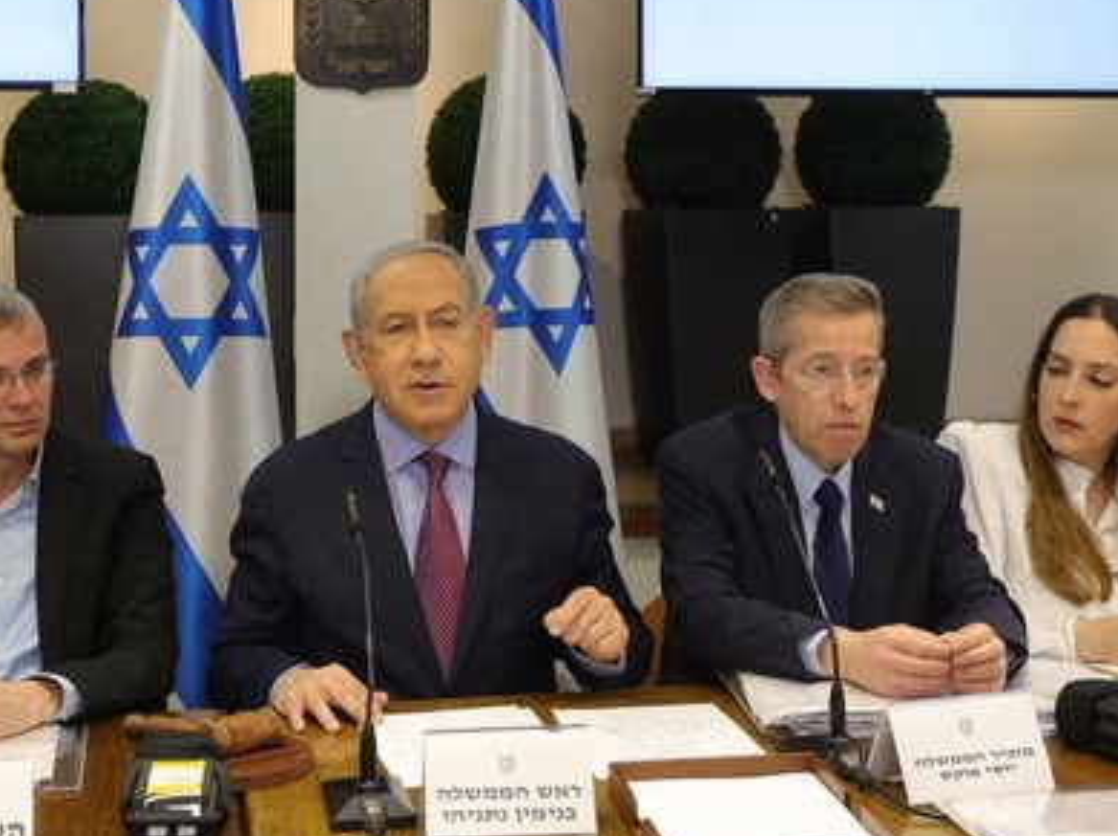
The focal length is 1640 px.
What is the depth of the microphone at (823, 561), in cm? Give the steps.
Edge pixels: (823, 479), (852, 786)
Actual size parallel to the image plane ~ 36.3 cm
Size in pixels = sqrt((852 - 823)**2 + (786 - 479)**2) = 308 px
Distance from the camera = focal length * actual size / size in pixels = 1640 * 36.3 / 308 = 193.3 cm
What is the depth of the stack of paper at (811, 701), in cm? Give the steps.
Edge pixels: (724, 685), (889, 704)
Actual size parallel to the image plane ~ 21.3 cm
Size in pixels = sqrt((889 - 724)**2 + (704 - 685)**2) = 166 px
Distance from the camera = focal length * actual size / size in pixels = 1640 * 21.3 / 166 = 210.4 cm
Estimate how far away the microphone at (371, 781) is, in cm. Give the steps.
Edge pixels: (344, 493), (401, 828)
Actual size parallel to the image plane ~ 36.5 cm
Size in pixels = sqrt((401 - 344)**2 + (828 - 493)**2) = 340 px
Distance from the camera = focal length * actual size / size in pixels = 1640 * 36.5 / 340 = 176.1 cm
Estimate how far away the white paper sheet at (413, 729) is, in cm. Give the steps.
Edge pixels: (376, 736), (541, 724)
Actual size parallel to the image plane ~ 21.0 cm
Size in pixels = sqrt((541 - 376)**2 + (736 - 724)**2) = 165 px
Distance from the camera = focal length * actual size / size in pixels = 1640 * 21.0 / 165 = 208.7 cm
